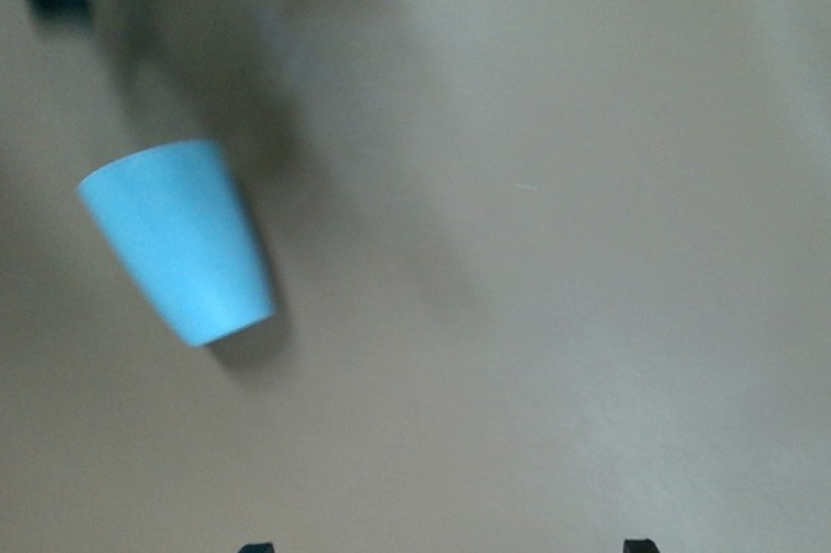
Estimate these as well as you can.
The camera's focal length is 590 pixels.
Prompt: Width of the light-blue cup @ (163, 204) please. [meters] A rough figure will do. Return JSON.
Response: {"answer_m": 0.07}

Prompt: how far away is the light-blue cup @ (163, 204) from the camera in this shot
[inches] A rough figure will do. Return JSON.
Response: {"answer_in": 13}

